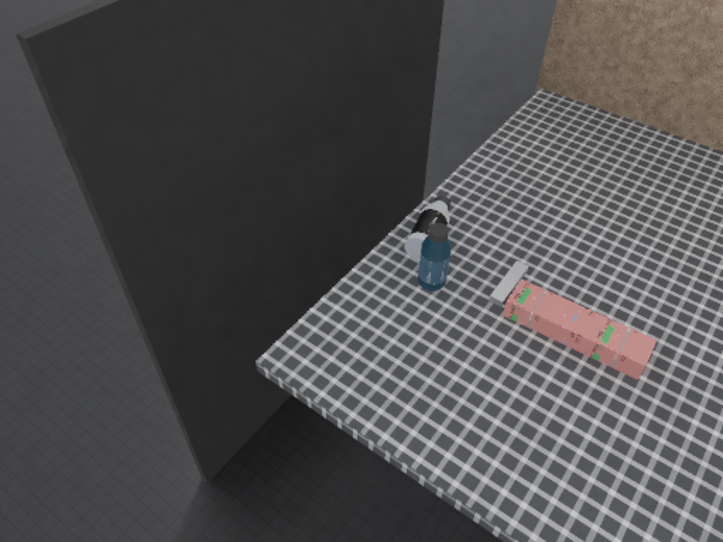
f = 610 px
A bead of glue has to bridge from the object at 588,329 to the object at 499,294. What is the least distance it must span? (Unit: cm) 0.8
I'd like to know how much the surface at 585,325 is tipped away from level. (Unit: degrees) 0
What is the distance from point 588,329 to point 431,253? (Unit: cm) 25.1
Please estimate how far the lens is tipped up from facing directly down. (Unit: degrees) 43
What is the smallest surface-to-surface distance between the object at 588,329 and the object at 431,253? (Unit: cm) 10.4
